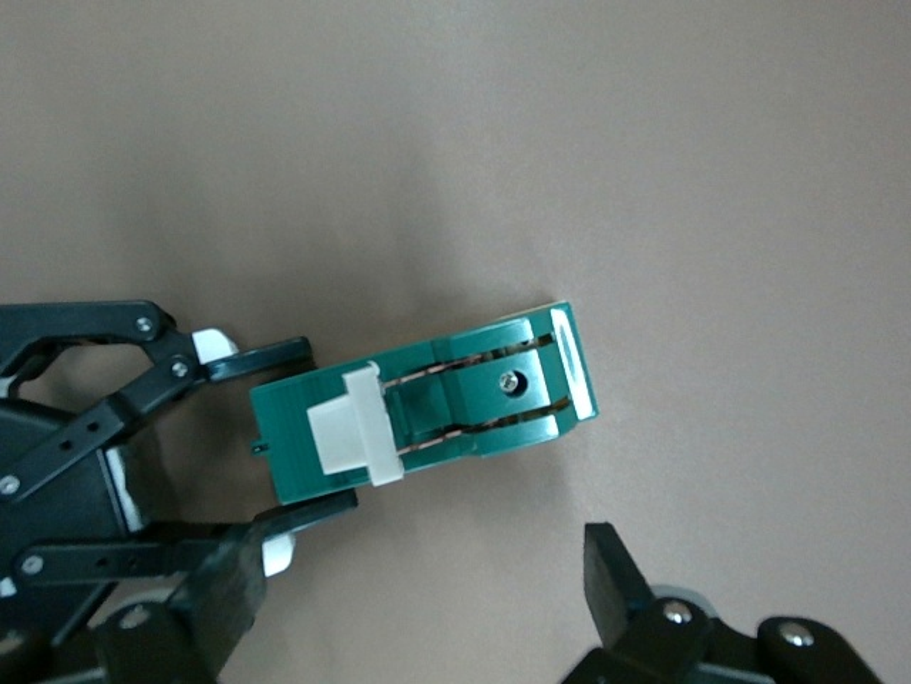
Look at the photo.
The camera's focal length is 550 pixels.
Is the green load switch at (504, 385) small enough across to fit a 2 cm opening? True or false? false
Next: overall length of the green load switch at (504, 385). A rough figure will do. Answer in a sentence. The real-world length of the green load switch at (504, 385) comes to approximately 12 cm.
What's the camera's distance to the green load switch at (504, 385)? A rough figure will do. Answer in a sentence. Looking through the camera, the green load switch at (504, 385) is about 19 cm away.
